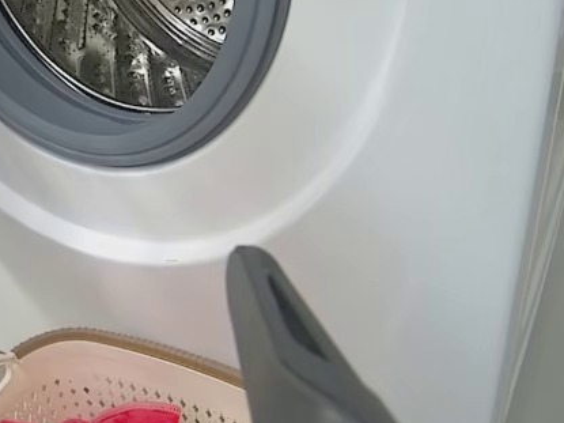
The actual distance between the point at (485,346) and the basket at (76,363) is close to 32.8 cm.
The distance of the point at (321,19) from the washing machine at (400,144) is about 7.7 cm.
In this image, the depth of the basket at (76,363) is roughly 58.1 cm.
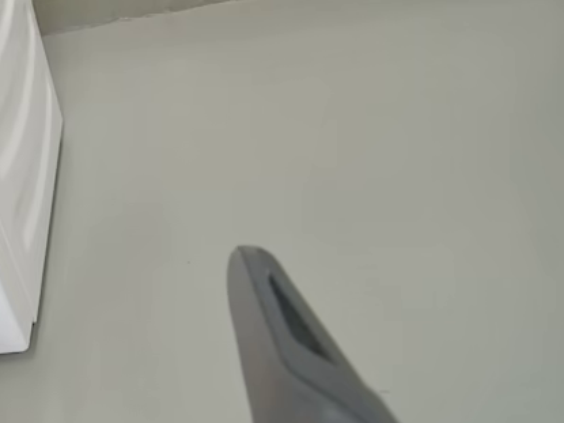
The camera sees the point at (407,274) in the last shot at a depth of 68.4 cm.
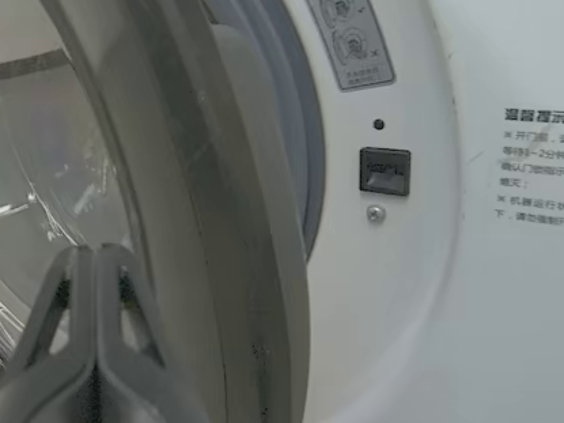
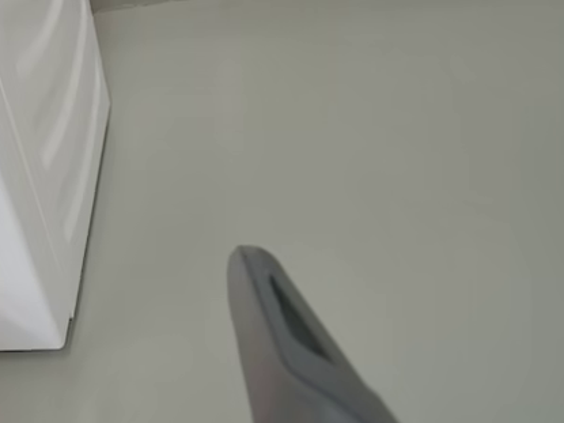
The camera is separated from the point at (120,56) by 99.0 cm.
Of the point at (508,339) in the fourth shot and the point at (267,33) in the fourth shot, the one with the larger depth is the point at (267,33) in the fourth shot.
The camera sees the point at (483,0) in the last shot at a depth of 103.1 cm.
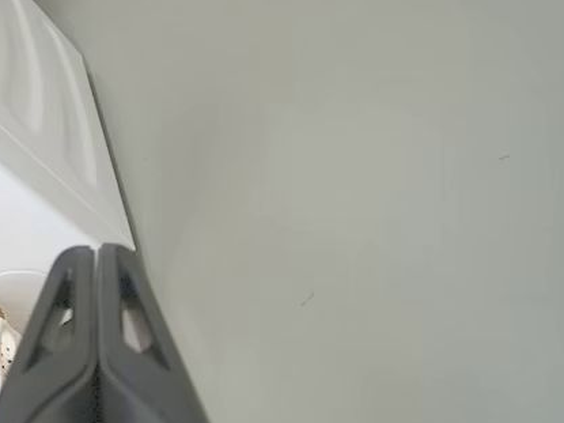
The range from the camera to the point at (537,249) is 50.2 cm.
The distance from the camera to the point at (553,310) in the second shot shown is 64.9 cm.
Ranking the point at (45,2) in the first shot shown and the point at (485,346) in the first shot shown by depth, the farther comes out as the point at (45,2) in the first shot shown.
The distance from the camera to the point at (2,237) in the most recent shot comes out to 52.0 cm.
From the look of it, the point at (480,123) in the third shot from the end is 28.2 cm from the camera.
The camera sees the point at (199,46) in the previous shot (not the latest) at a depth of 99.5 cm.
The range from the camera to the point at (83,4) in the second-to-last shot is 73.9 cm.
